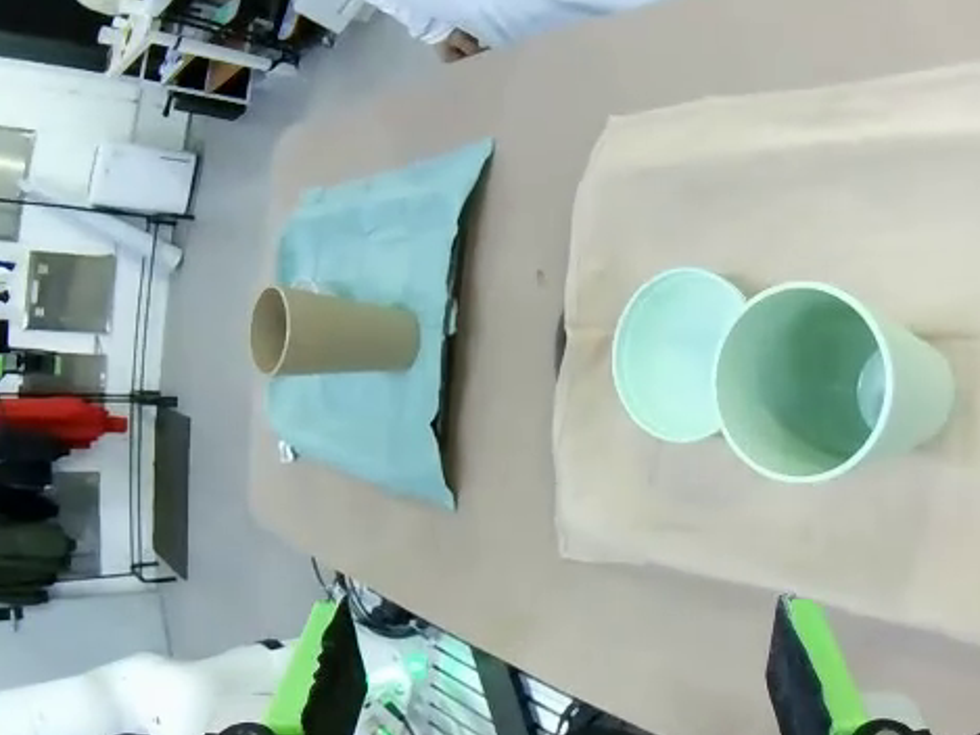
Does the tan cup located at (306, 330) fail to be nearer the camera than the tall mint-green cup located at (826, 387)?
yes
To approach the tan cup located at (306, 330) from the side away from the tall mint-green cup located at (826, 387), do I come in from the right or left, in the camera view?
left
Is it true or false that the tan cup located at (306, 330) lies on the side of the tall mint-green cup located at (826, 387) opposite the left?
false
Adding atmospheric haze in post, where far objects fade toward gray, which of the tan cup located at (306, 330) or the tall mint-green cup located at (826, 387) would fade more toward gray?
the tan cup
